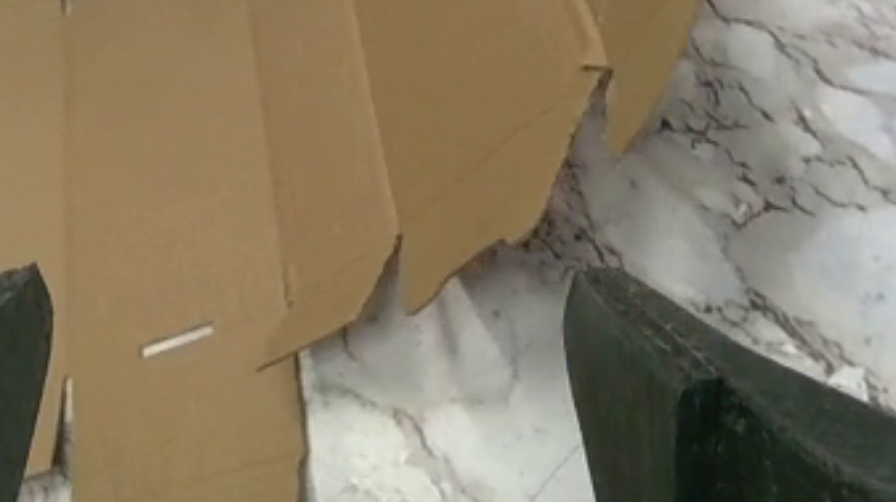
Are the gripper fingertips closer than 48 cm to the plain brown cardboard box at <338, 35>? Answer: Yes
